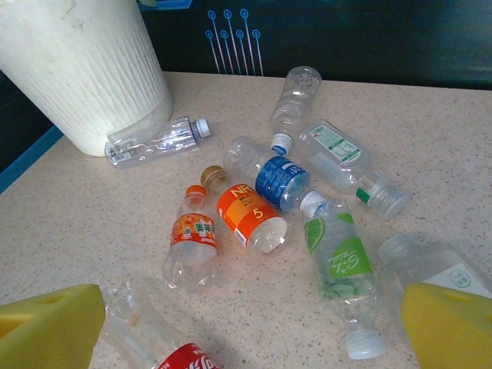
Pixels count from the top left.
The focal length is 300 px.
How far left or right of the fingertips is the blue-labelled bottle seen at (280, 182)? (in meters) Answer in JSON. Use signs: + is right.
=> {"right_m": 0.040}
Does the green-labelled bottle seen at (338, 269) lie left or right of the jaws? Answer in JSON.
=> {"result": "right"}
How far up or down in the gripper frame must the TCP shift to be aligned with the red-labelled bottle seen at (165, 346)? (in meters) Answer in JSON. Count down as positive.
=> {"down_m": 0.229}
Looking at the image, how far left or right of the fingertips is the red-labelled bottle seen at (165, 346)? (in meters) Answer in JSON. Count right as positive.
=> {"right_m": -0.092}
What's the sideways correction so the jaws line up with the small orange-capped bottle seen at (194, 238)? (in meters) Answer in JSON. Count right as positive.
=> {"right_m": -0.065}
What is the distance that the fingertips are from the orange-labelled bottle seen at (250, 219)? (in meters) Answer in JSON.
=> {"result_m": 0.255}
